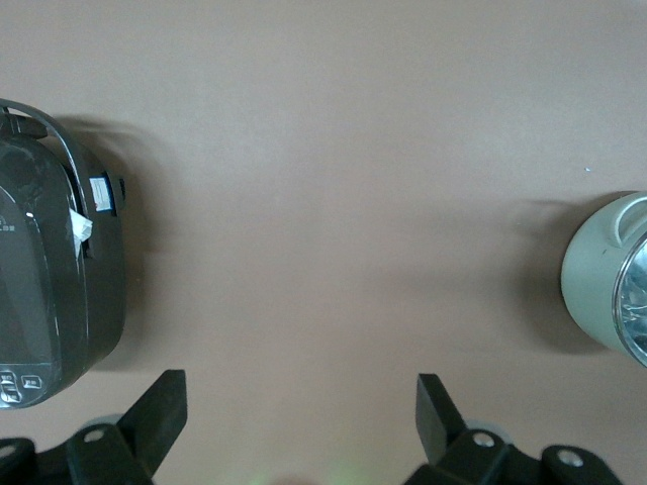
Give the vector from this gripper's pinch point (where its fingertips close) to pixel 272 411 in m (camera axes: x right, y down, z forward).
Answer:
(-0.083, 0.220, 0.505)

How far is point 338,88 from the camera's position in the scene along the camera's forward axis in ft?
1.90

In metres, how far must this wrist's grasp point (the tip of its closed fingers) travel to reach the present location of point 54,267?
0.43

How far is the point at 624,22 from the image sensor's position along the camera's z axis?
0.56 meters

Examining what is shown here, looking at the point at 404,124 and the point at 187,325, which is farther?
the point at 187,325

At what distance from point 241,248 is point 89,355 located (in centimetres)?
25.3

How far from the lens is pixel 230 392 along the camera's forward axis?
26.18 inches

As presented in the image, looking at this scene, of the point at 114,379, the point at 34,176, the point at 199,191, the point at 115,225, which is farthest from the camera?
the point at 114,379

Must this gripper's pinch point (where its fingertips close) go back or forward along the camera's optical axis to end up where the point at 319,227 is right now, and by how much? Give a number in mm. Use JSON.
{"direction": "forward", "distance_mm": 450}

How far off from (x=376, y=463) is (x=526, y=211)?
0.49 meters

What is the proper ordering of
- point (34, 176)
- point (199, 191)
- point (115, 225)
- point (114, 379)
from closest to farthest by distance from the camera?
point (34, 176) < point (115, 225) < point (199, 191) < point (114, 379)

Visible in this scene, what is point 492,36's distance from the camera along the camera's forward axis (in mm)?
564

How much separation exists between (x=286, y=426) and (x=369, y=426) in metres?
0.14

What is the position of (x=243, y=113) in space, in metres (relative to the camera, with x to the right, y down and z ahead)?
(-0.126, -0.201, 0.589)

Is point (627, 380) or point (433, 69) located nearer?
point (433, 69)

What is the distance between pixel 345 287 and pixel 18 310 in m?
0.43

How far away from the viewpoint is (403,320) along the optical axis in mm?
637

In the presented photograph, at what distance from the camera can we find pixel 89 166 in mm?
508

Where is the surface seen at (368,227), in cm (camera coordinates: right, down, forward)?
(6.5, -3.0, 61.3)

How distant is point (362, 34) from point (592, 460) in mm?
595

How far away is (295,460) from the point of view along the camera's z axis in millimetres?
683

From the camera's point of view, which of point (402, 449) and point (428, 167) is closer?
point (428, 167)

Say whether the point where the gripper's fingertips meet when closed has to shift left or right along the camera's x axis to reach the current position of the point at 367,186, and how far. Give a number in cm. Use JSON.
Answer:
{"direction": "right", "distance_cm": 7.3}

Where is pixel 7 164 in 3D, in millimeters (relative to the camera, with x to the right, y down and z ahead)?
(-362, -94, 441)

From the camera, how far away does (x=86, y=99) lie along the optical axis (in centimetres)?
59.0

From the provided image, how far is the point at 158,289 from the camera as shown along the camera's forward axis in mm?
637

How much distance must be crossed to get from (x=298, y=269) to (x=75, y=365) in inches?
12.90
